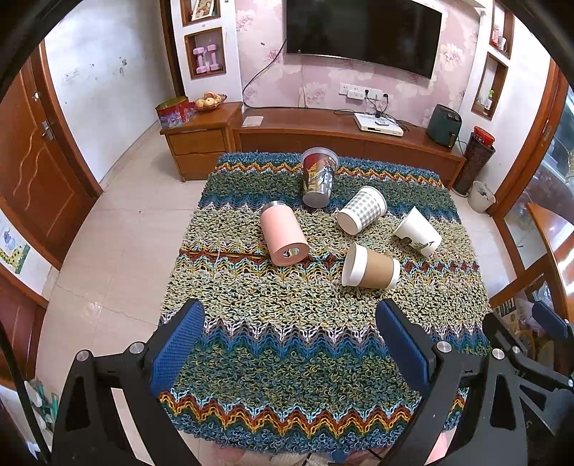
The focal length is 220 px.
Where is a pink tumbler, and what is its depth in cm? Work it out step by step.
Location: (283, 233)
Edges: (265, 240), (299, 225)
Apparent span = √((299 - 265)² + (240 - 225)²) = 37 px
Physical span ≈ 5.9 cm
Depth = focal length · physical span / apparent span = 220 · 5.9 / 37 = 35.1 cm
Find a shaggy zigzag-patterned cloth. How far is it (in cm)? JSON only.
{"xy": [287, 341], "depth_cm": 30.6}
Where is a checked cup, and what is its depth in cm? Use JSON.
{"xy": [362, 210], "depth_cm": 36.6}
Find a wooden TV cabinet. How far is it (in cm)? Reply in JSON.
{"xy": [344, 140], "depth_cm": 124.3}
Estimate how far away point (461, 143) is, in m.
1.281
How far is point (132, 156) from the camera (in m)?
1.847
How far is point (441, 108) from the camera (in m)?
1.121
